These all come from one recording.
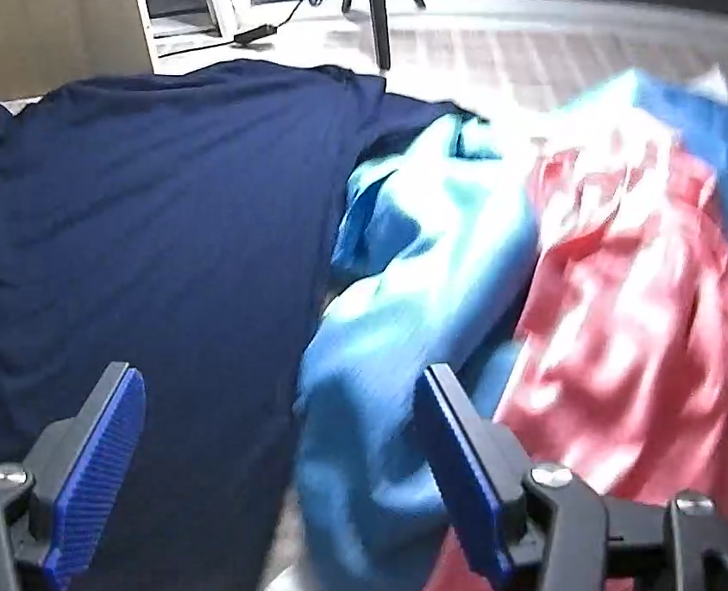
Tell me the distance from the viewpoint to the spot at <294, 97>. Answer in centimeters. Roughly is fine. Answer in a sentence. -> The camera depth at the spot at <294, 97> is 55cm.
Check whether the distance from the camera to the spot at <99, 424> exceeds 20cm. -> no
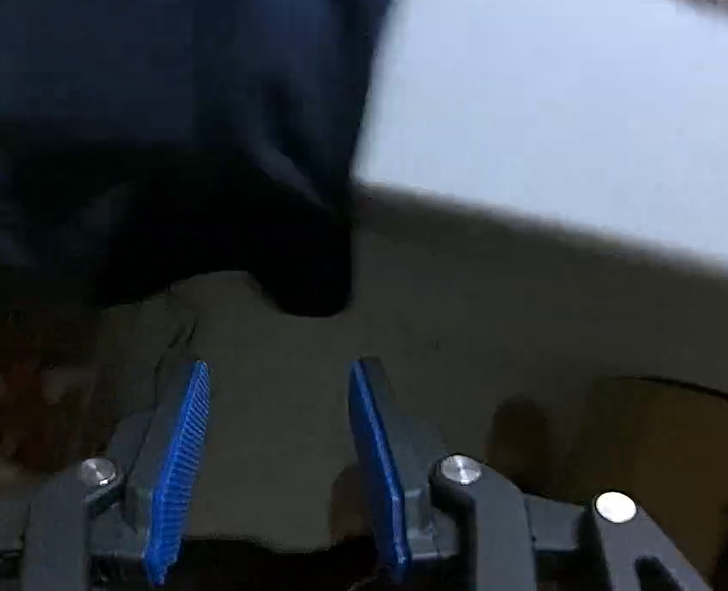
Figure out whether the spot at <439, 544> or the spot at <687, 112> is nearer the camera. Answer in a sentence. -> For the spot at <687, 112> versus the spot at <439, 544>, closer to the camera is the spot at <439, 544>.
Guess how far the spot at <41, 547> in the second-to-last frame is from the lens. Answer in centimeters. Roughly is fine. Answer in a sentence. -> The camera depth at the spot at <41, 547> in the second-to-last frame is 6cm.
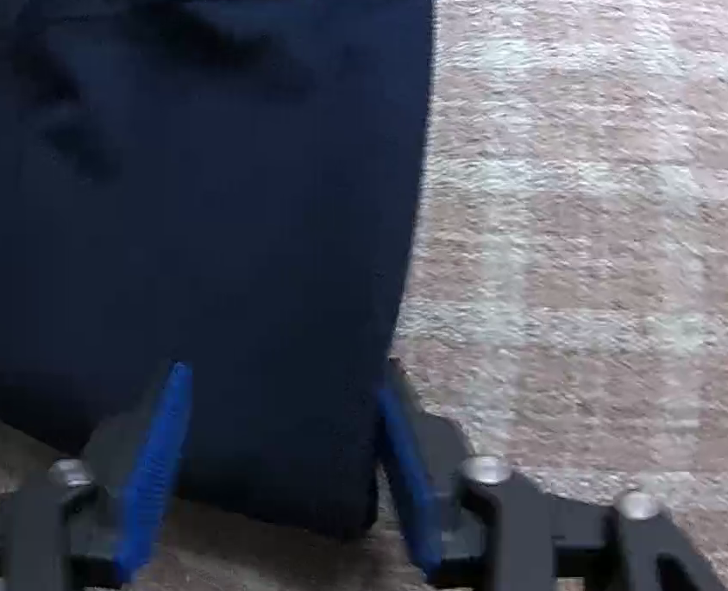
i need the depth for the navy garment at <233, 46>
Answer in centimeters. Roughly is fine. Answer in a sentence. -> The navy garment at <233, 46> has a depth from the camera of 15cm.
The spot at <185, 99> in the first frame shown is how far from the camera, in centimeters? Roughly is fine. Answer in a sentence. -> By my estimate, the spot at <185, 99> in the first frame shown is 56cm from the camera.
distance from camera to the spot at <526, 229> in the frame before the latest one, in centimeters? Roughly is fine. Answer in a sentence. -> The distance from the camera to the spot at <526, 229> in the frame before the latest one is 13cm.
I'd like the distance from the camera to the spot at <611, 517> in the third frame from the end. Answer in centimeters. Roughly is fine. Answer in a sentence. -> Seen from the camera, the spot at <611, 517> in the third frame from the end lies at a depth of 8cm.
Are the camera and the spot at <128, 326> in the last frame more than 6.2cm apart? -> yes
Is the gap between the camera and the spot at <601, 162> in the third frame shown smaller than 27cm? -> yes
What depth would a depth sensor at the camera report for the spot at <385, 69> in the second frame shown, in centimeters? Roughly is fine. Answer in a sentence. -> The camera sees the spot at <385, 69> in the second frame shown at a depth of 14cm.
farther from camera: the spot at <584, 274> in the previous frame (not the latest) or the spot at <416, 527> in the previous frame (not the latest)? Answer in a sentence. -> Looking at the spot at <584, 274> in the previous frame (not the latest) and the spot at <416, 527> in the previous frame (not the latest), the one further back is the spot at <584, 274> in the previous frame (not the latest).
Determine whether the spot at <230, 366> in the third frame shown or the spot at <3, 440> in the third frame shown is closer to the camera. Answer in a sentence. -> Looking at the spot at <230, 366> in the third frame shown and the spot at <3, 440> in the third frame shown, what sits nearer the lens is the spot at <230, 366> in the third frame shown.
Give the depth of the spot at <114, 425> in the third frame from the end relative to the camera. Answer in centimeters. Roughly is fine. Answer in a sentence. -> Seen from the camera, the spot at <114, 425> in the third frame from the end lies at a depth of 10cm.
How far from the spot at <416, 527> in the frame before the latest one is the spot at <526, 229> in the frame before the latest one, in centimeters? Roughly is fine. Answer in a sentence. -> The distance from the spot at <526, 229> in the frame before the latest one to the spot at <416, 527> in the frame before the latest one is 8cm.
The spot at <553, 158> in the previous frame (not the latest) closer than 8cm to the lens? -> no
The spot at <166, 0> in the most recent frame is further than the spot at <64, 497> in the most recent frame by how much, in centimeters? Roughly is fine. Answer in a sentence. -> Measured from the camera, the spot at <166, 0> in the most recent frame sits behind the spot at <64, 497> in the most recent frame by 9cm.
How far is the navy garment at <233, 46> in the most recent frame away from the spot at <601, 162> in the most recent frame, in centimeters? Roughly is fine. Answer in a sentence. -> Between the navy garment at <233, 46> in the most recent frame and the spot at <601, 162> in the most recent frame, the distance is 11cm.
